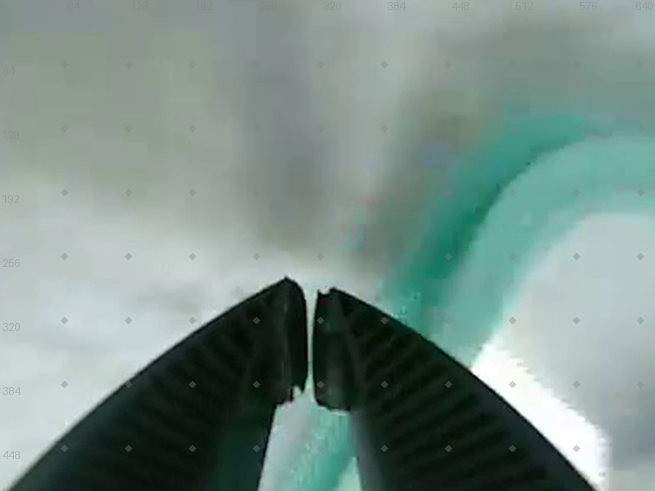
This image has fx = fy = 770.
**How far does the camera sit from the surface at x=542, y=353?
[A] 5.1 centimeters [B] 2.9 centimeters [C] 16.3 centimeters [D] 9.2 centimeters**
C

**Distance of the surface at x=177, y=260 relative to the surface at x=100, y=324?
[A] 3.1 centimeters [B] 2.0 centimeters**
B

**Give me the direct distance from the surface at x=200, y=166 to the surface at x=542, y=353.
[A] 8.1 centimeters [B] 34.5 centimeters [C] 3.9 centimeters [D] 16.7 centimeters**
A

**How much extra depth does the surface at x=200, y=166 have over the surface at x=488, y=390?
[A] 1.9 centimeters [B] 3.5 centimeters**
B

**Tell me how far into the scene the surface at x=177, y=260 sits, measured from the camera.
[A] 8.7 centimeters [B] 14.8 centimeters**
B

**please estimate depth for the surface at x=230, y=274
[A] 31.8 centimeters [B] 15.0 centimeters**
B

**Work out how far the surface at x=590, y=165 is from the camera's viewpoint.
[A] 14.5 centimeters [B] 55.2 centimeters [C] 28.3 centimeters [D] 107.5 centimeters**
A

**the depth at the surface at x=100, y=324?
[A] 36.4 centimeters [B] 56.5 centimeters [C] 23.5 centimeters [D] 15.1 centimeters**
D

